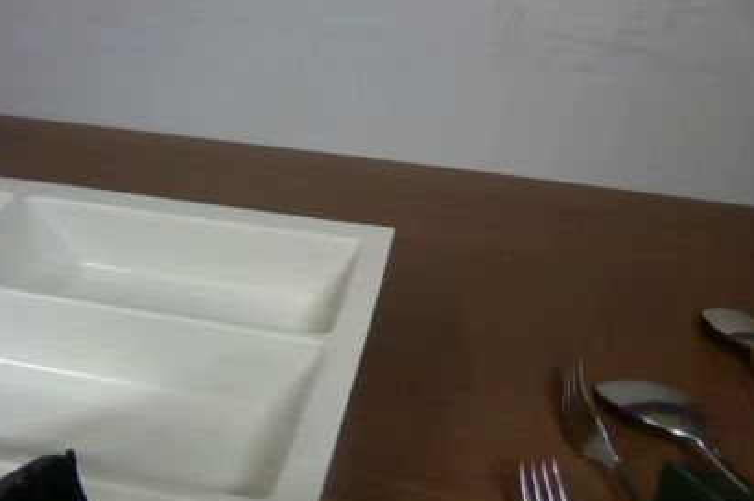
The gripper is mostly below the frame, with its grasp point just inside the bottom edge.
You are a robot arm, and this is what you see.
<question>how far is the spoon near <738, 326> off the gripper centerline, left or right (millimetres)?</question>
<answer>Right by 259 millimeters</answer>
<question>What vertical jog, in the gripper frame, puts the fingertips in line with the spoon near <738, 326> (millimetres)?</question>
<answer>Down by 136 millimeters</answer>
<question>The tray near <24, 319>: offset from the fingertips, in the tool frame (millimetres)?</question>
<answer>Left by 191 millimeters, down by 94 millimeters, forward by 219 millimeters</answer>
